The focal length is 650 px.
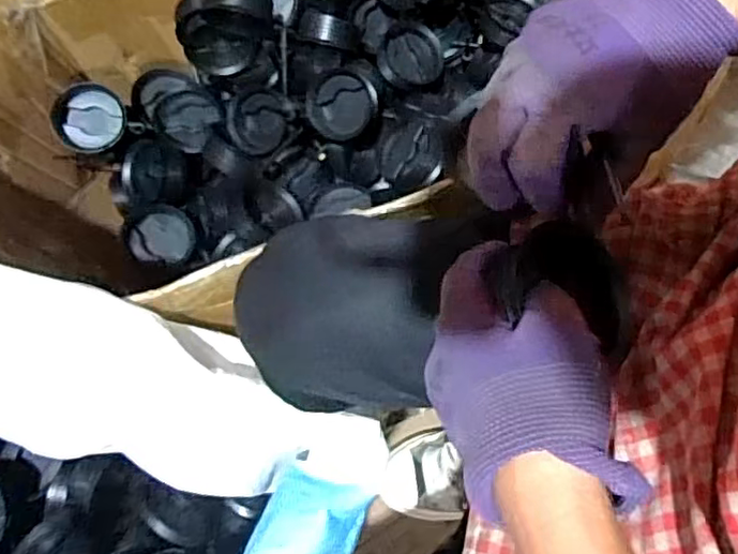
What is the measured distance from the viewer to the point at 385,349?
373 millimetres

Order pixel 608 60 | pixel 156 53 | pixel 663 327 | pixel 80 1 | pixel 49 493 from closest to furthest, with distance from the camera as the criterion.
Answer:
1. pixel 608 60
2. pixel 663 327
3. pixel 49 493
4. pixel 80 1
5. pixel 156 53

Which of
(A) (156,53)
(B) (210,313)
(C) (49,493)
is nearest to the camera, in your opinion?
(B) (210,313)

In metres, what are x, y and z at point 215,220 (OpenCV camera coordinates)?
(-0.173, -0.068, 0.782)

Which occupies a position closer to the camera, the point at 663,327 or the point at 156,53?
the point at 663,327

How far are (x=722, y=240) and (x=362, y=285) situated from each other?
0.21m

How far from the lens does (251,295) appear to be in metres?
0.40

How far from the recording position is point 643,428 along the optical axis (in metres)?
0.34

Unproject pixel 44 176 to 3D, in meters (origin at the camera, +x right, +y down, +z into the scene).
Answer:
(-0.328, -0.107, 0.714)

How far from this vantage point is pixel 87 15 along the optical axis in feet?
2.40

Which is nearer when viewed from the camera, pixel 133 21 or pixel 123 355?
pixel 123 355

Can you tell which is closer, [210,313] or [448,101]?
[210,313]

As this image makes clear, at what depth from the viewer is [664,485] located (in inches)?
12.59

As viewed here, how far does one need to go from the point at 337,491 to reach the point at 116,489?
24.3 centimetres

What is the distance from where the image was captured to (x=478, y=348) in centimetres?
26.8

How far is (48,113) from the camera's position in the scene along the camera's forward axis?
2.389 feet

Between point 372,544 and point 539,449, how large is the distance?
576mm

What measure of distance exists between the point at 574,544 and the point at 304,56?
60.9 centimetres

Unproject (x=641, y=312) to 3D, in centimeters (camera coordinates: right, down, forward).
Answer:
(14.9, 1.9, 34.5)

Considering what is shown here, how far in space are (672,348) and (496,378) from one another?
11.6cm

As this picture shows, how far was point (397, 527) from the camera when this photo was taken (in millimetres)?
757

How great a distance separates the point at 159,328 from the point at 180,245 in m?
0.30

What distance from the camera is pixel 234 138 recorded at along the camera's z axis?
0.74 meters
